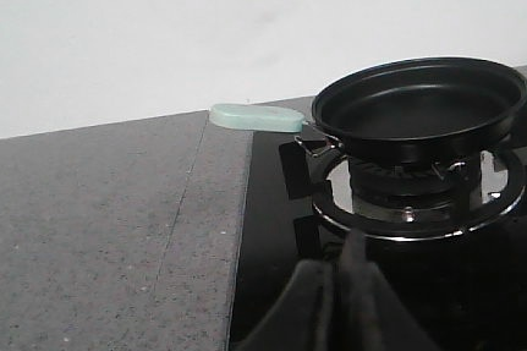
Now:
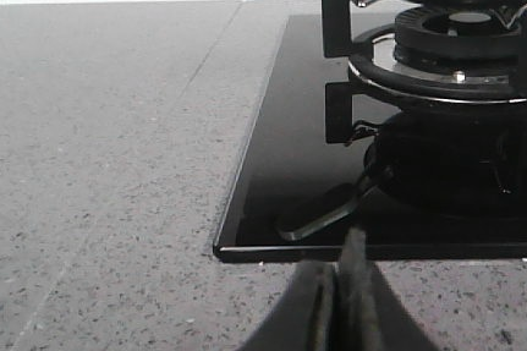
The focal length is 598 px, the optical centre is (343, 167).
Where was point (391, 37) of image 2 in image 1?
[346, 165]
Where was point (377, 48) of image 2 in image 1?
[334, 177]
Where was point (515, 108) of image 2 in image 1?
[457, 238]
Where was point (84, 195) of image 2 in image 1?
out of view
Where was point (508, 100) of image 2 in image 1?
[450, 234]
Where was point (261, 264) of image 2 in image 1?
out of view
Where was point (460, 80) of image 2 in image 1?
[408, 215]
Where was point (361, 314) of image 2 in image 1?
on the gripper
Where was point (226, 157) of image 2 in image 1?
[214, 330]
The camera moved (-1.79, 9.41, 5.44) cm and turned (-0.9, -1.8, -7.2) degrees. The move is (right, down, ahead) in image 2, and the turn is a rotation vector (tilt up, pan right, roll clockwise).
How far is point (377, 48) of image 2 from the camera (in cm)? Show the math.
Match in image 1: (334, 177)
Lens distortion: small
Corrected for the turn = (334, 177) rotated by (0.9, 1.8, 7.2) degrees = (352, 168)
Disparity in y = 168 - 48 = 120 px
Pixels from centre = 168 - 167 = 1 px
Depth = (focal length * move down - pixels from centre * move ahead) / disparity = (598 * 9.41 - 1 * 5.44) / 120 = (5627.18 - 5.44) / 120 = 5621.74 / 120 = 46.8 cm
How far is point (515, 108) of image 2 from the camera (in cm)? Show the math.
Match in image 1: (457, 238)
Lens distortion: small
Corrected for the turn = (457, 238) rotated by (0.9, 1.8, 7.2) degrees = (467, 244)
Disparity in y = 244 - 108 = 136 px
Pixels from centre = 244 - 167 = 77 px
Depth = (focal length * move down - pixels from centre * move ahead) / disparity = (598 * 9.41 - 77 * 5.44) / 136 = (5627.18 - 418.88) / 136 = 5208.3 / 136 = 38.3 cm
